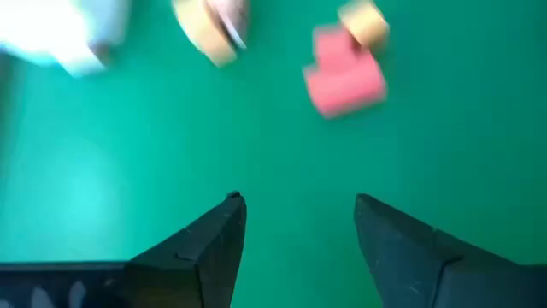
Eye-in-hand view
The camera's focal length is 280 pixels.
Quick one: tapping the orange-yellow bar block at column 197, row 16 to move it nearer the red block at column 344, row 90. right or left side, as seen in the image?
left
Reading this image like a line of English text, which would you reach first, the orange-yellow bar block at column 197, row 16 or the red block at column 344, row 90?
the orange-yellow bar block
